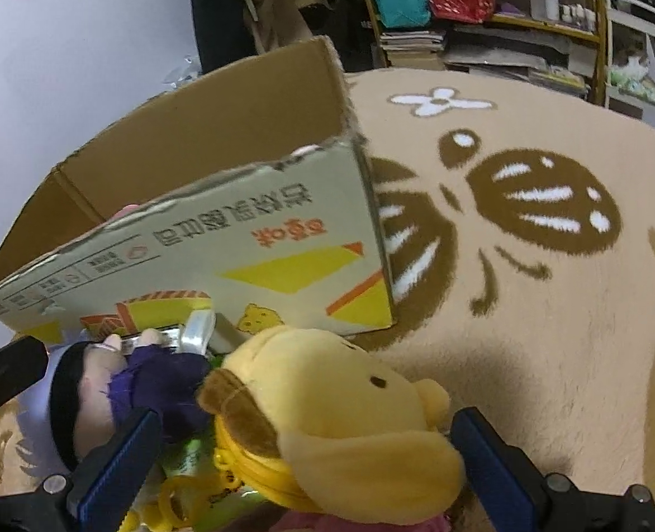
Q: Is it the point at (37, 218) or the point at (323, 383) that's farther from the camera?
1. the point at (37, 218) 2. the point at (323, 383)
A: 1.
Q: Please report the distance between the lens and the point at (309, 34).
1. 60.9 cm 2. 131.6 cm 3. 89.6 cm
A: 3.
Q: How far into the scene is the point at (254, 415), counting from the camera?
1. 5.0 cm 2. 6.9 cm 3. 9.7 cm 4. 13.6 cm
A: 3.
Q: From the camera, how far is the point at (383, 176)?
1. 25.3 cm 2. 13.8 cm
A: 1.
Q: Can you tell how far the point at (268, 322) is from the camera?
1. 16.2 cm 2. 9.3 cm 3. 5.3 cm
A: 1.
